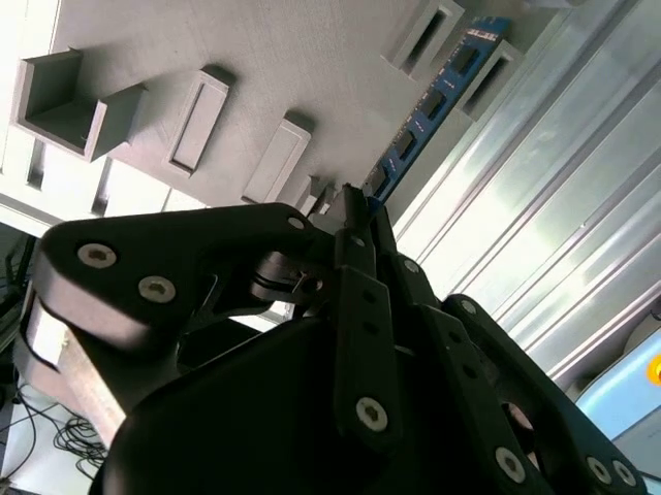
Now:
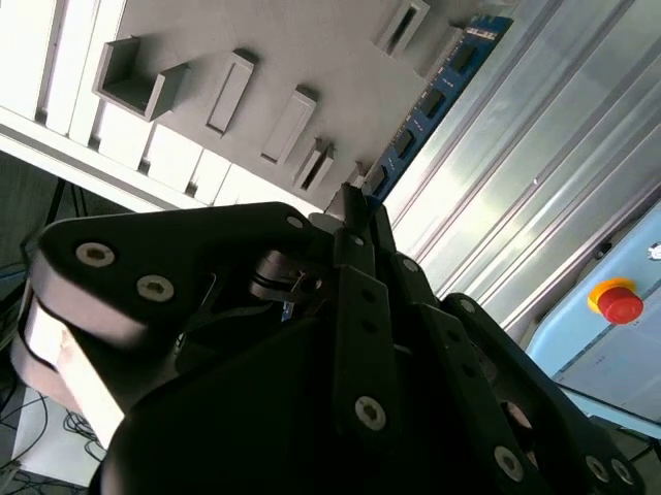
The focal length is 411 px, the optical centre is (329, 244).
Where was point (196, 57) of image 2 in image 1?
[155, 75]
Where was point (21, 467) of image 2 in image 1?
[11, 485]
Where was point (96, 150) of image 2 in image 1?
[38, 187]
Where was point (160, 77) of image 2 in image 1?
[100, 105]
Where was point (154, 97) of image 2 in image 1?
[95, 130]
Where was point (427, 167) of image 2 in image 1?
[450, 209]
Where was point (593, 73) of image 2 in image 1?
out of view
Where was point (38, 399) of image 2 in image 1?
[26, 417]
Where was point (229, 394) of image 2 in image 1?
on the gripper
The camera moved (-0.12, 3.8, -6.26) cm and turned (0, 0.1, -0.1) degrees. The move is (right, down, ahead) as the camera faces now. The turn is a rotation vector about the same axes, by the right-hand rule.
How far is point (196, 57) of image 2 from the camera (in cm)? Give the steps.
Match in image 1: (155, 75)
Lens distortion: small
With the camera's turn undone = (155, 75) rotated by (0, -0.1, 0.1) degrees = (154, 75)
Parallax in x = 154 − 196 = -42 px
Pixels from centre = 154 − 329 = -175 px
Depth = (focal length × move right − pixels from centre × move ahead) ÷ parallax = (411 × (-0.12) − (-175) × (-6.26)) ÷ (-42) = (-49.32 − 1095.5) ÷ (-42) = -1144.82 ÷ (-42) = 27.3 cm
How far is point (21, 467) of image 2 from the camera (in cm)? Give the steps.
Match in image 1: (11, 485)
Lens distortion: small
With the camera's turn undone = (11, 485) rotated by (0, -0.1, 0.1) degrees = (9, 485)
Parallax in y = 485 − 467 = 18 px
Pixels from centre = 485 − 244 = 241 px
Depth = (focal length × move down − pixels from centre × move ahead) ÷ parallax = (411 × 3.8 − 241 × (-6.26)) ÷ 18 = (1561.8 − (-1508.66)) ÷ 18 = 3070.46 ÷ 18 = 170.6 cm
